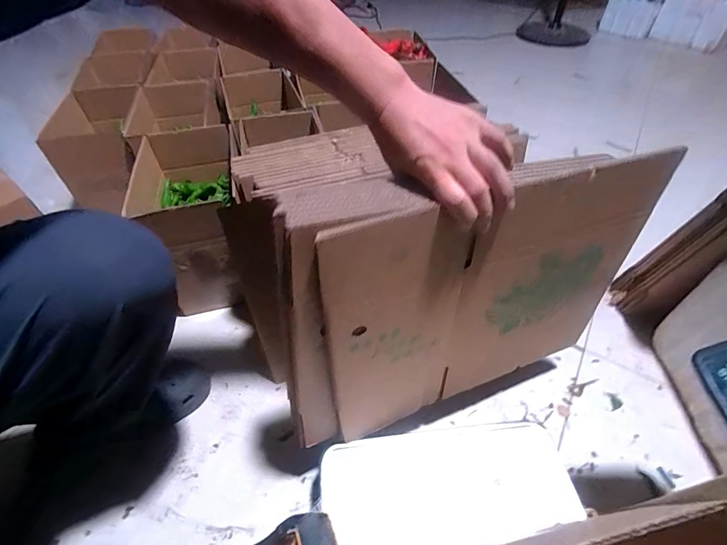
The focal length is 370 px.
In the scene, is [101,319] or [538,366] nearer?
[101,319]

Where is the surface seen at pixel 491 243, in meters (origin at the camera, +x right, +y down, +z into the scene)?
(0.134, -0.030, 0.384)

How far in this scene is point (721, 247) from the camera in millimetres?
597

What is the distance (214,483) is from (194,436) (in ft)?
0.278

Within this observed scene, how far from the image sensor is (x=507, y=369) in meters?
0.592

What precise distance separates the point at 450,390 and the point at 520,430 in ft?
0.365

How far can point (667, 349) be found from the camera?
2.260ft

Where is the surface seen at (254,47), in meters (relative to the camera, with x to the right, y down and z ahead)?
(-0.093, -0.191, 0.312)

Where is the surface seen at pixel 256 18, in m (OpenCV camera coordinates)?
(-0.085, -0.202, 0.293)

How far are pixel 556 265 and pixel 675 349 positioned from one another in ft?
1.386

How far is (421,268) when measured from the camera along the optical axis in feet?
1.184

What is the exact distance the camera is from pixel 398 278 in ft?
1.171

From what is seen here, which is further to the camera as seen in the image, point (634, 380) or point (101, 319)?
point (634, 380)

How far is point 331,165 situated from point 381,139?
0.670ft

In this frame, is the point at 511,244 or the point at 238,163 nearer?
the point at 511,244

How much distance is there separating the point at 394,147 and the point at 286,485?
1.713 feet

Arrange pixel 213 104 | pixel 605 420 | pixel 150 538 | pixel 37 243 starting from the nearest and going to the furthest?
pixel 37 243
pixel 150 538
pixel 605 420
pixel 213 104

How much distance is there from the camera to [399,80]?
337mm

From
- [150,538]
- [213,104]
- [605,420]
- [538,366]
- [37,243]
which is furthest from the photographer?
[213,104]

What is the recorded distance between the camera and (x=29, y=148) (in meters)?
2.037

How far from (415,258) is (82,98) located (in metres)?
1.066

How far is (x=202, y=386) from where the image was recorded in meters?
0.643

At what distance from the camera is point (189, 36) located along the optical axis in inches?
43.92
